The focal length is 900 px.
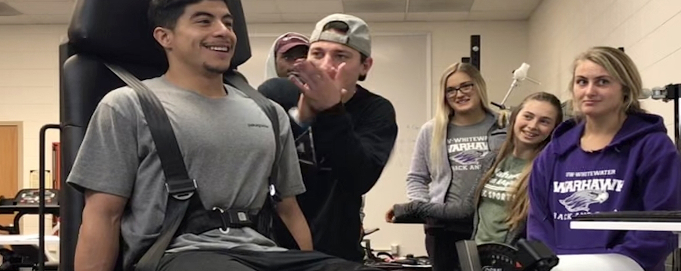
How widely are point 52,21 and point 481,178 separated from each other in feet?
21.0

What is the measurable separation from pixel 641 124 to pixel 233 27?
4.00 feet

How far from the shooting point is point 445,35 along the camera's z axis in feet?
28.6

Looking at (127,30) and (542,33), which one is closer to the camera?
(127,30)

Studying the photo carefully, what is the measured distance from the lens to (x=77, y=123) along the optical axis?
7.11ft

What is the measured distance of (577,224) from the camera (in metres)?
2.20

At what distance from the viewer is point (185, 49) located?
2124mm

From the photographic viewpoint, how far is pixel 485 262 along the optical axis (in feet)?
7.63

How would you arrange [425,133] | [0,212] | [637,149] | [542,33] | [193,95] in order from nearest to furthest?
[193,95]
[637,149]
[425,133]
[0,212]
[542,33]

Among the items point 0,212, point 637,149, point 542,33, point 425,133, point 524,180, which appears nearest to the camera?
point 637,149

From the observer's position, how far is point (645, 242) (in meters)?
2.44

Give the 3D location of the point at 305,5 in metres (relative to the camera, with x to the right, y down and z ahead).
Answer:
(-0.31, -1.16, 7.98)

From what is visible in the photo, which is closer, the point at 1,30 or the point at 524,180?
the point at 524,180

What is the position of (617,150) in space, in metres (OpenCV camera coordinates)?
(0.80, 0.04, 2.60)

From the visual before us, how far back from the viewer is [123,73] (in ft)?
7.12

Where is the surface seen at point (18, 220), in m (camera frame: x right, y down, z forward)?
(-2.11, 0.55, 5.97)

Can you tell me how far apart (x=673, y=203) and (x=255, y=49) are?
21.9 ft

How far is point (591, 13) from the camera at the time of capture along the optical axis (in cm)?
593

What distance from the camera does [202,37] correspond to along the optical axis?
2119mm

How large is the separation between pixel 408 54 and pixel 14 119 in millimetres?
3870

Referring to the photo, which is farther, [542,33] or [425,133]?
[542,33]

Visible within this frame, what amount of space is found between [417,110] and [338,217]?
622cm

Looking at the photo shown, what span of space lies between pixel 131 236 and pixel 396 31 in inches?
272
